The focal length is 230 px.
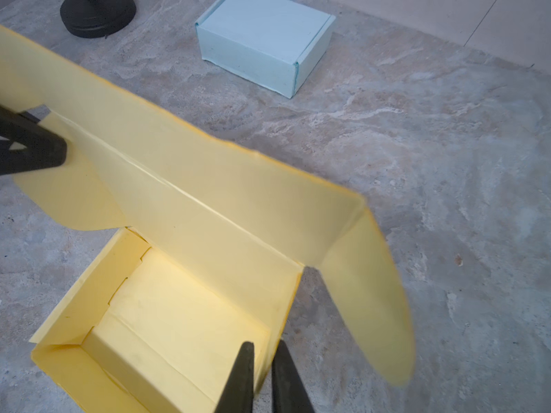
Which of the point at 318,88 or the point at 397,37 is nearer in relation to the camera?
the point at 318,88

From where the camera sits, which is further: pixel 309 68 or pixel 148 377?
pixel 309 68

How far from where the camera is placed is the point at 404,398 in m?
0.186

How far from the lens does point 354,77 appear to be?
0.340 m

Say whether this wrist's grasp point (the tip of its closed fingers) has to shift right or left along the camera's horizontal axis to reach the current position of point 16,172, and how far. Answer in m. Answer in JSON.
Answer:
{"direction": "left", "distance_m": 0.122}

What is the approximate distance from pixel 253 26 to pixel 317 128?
0.150 m

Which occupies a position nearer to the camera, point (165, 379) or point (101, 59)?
point (165, 379)

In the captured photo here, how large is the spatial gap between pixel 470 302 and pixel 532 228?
0.107 m

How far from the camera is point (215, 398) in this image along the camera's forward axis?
6.92 inches

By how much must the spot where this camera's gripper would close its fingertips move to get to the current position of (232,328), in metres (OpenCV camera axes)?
(-0.030, 0.045, 0.107)

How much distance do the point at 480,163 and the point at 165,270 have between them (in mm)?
361

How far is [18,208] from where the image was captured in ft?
0.788

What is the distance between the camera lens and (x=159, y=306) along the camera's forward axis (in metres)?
0.203

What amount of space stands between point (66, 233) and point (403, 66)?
0.467 m

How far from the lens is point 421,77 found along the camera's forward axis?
344mm

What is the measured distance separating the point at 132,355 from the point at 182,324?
0.158ft

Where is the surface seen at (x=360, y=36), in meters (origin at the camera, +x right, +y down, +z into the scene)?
(0.126, -0.239, 0.379)

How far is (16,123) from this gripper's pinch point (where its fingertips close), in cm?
14.4

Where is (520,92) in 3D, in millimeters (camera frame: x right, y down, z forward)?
(314, -137, 337)

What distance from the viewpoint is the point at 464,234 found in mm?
249

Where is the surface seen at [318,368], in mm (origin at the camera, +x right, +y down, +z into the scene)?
(35, 128, 191)

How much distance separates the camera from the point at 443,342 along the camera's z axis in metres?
0.205

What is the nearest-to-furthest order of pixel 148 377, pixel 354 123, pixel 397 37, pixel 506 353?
pixel 148 377, pixel 506 353, pixel 354 123, pixel 397 37

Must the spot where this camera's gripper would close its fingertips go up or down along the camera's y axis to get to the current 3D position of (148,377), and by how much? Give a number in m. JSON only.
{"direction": "down", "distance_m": 0.078}

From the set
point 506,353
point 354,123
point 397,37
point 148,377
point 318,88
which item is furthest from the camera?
point 397,37

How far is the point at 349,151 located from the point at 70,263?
0.324 metres

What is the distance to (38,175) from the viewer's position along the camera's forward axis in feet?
0.410
